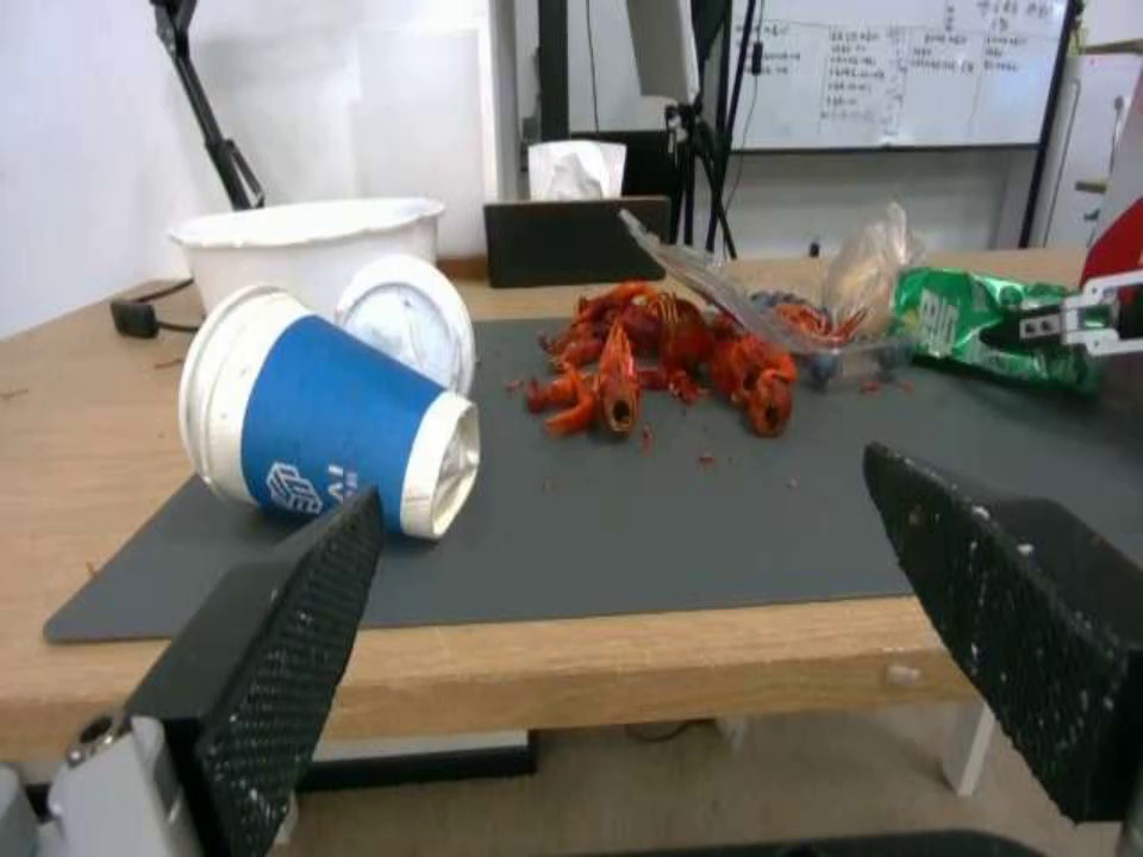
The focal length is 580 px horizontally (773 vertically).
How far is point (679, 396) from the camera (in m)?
0.42
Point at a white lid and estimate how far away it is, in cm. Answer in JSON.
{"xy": [403, 307], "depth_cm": 33.9}
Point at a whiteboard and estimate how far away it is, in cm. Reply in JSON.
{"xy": [859, 73], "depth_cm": 238.5}
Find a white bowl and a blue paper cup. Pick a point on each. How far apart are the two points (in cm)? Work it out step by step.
White bowl: pixel (307, 248), depth ≈ 42.1 cm
Blue paper cup: pixel (299, 418), depth ≈ 26.9 cm
Offset in the image plane ≈ 11.7 cm
Depth offset = 42.1 - 26.9 = 15.2 cm
Distance = sqrt(offset in the image plane^2 + depth offset^2) = sqrt(11.7^2 + 15.2^2) = 19.2 cm
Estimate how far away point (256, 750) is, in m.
0.07
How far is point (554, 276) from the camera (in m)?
0.72
